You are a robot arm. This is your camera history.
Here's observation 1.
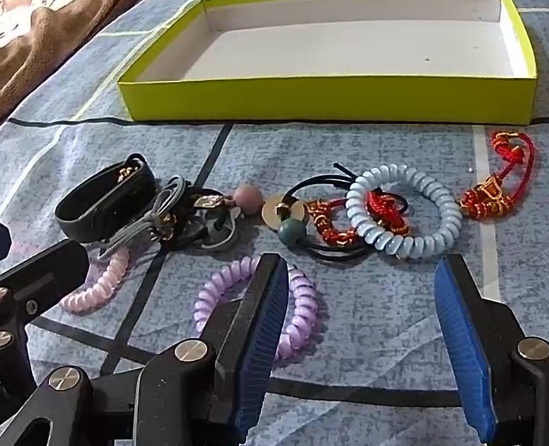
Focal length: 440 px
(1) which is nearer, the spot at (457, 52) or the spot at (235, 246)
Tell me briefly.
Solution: The nearer one is the spot at (235, 246).
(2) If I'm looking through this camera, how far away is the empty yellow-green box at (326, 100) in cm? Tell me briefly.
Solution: It's 24.5 cm away.
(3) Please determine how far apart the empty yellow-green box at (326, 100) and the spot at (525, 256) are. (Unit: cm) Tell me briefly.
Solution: ~14.1 cm
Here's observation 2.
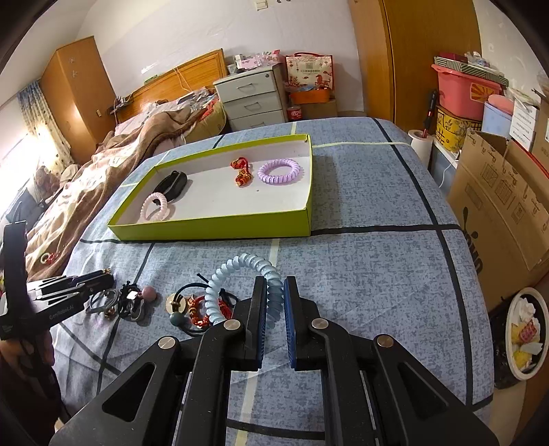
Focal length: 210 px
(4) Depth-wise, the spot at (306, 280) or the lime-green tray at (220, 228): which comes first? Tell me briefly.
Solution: The spot at (306, 280) is closer to the camera.
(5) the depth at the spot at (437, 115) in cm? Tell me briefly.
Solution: Roughly 65.5 cm from the viewpoint.
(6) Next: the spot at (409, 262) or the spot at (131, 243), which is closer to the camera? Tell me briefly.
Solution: That's the spot at (409, 262).
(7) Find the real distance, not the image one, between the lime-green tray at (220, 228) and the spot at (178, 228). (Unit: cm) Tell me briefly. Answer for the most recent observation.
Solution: Around 4.9 cm, point to point.
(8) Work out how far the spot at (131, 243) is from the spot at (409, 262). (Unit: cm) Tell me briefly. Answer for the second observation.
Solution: Best guess: 32.0 cm.
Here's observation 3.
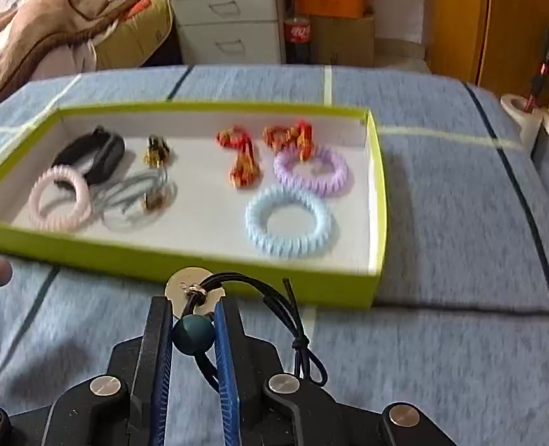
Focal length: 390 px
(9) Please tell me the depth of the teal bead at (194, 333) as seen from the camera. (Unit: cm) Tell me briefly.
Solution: Looks like 11.8 cm.
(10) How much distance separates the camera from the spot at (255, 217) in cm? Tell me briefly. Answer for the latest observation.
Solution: About 24.0 cm.
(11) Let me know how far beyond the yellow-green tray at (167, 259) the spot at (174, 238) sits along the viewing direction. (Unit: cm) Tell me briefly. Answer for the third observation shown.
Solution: It's 4.3 cm deeper.
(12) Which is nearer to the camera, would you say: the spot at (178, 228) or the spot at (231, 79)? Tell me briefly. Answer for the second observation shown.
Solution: The spot at (178, 228).
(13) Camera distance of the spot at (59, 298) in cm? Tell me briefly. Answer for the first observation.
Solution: Approximately 14.3 cm.
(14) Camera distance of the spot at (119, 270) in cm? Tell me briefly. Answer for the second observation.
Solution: It's 21.5 cm away.
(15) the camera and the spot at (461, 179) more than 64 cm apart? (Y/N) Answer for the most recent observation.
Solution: N
